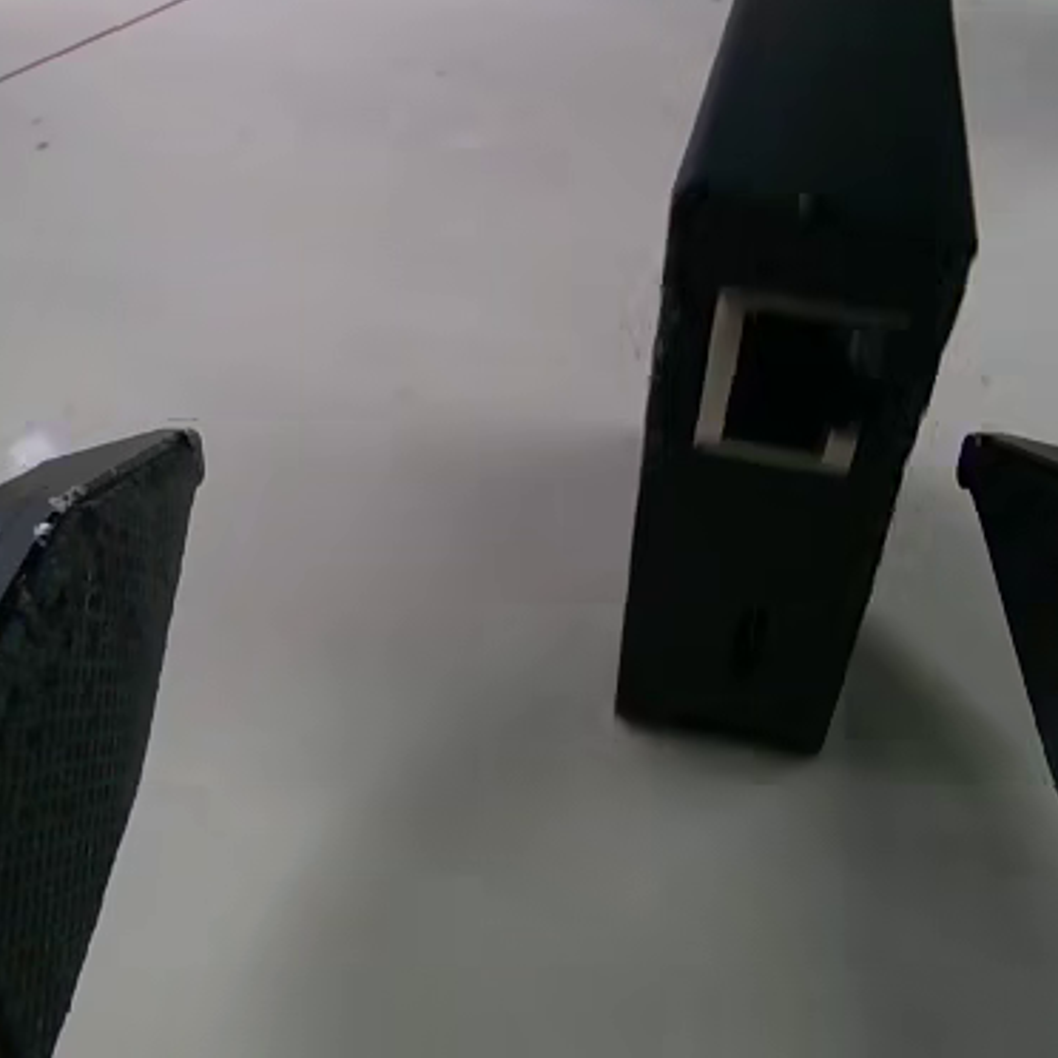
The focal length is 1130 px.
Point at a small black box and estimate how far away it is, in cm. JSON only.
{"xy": [817, 260], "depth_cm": 7.6}
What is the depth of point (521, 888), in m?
0.092
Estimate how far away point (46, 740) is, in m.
0.069
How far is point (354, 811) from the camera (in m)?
0.096
